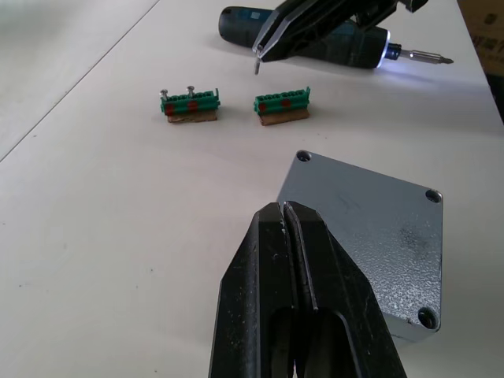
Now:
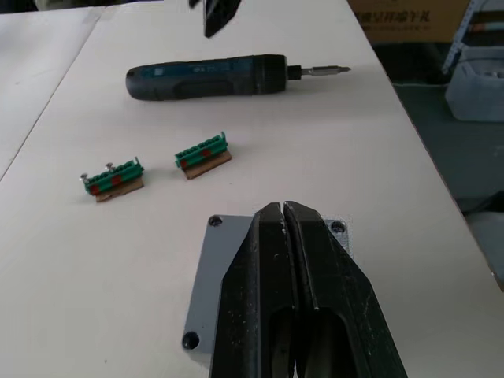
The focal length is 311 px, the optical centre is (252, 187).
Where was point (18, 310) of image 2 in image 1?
[76, 198]
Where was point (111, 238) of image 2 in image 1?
[176, 158]
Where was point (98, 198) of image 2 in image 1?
[169, 119]
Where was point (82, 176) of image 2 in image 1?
[162, 92]
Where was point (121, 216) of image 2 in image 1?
[189, 141]
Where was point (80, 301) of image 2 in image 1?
[136, 206]
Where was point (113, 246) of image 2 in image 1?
[177, 166]
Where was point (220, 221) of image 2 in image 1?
[308, 159]
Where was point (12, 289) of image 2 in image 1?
[74, 178]
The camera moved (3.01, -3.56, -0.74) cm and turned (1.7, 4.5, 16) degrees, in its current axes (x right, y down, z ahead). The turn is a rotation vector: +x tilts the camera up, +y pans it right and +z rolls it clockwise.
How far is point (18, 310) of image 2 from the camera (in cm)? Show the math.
Match in image 1: (76, 198)
Lens distortion: small
With the camera's turn undone = (76, 198) rotated by (-1.7, -4.5, -16) degrees = (54, 262)
Parallax in y = 262 - 310 = -48 px
Pixels from centre = 262 - 187 = 75 px
Depth = (focal length * move down - pixels from centre * move ahead) / parallax = (311 * (-3.56) - 75 * (-0.74)) / (-48) = (-1107.16 - (-55.5)) / (-48) = -1051.66 / (-48) = 21.9 cm
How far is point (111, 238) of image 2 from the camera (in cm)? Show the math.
Match in image 1: (176, 158)
Lens distortion: small
With the camera's turn undone = (176, 158) rotated by (-1.7, -4.5, -16) degrees = (146, 193)
Parallax in y = 193 - 238 = -45 px
Pixels from centre = 193 - 187 = 6 px
Depth = (focal length * move down - pixels from centre * move ahead) / parallax = (311 * (-3.56) - 6 * (-0.74)) / (-45) = (-1107.16 - (-4.44)) / (-45) = -1102.72 / (-45) = 24.5 cm
